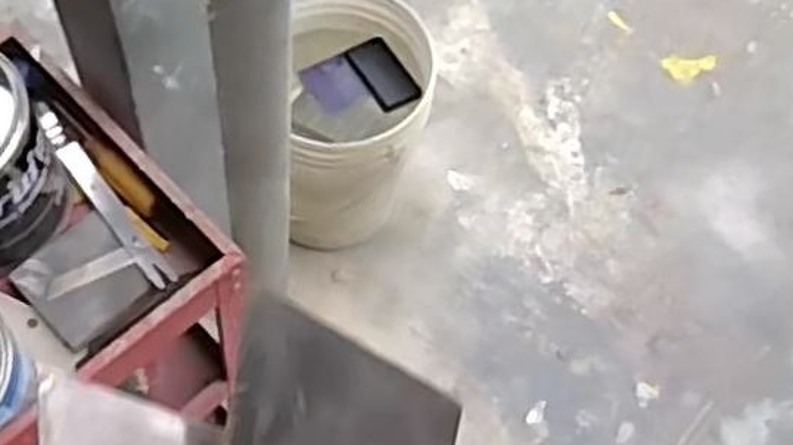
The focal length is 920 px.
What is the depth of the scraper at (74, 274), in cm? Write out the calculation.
Opposite edges: (53, 239), (125, 327)
Real span: about 10.7 cm
Apparent span = sqrt((125 - 53)^2 + (327 - 239)^2) = 114 px
Depth = focal length * real span / apparent span = 920 * 10.7 / 114 = 86.4 cm
